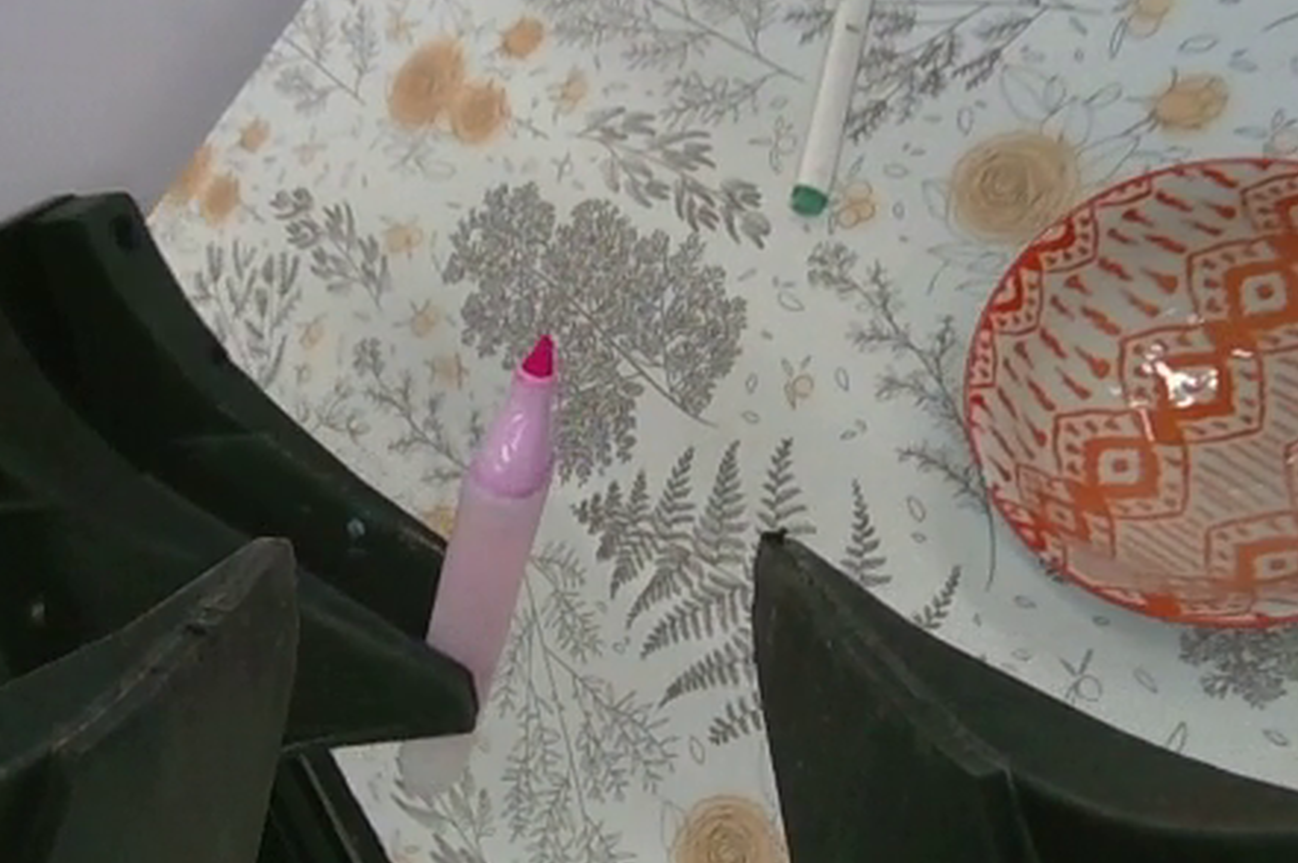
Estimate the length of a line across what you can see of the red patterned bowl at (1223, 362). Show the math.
Physical span ≈ 11.6 cm
Edges: (1220, 162), (1220, 623)
Span in the image = 623 − 162 = 461 px
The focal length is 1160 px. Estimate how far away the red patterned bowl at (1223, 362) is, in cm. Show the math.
Distance = focal length × physical span / span in the image = 1160 × 11.6 / 461 = 29.2 cm
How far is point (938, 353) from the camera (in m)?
0.375
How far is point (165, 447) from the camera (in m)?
0.234
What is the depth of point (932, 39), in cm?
40.3
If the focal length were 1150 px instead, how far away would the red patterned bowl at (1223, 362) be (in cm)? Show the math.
Distance = focal length × physical span / span in the image = 1150 × 11.6 / 461 = 28.9 cm
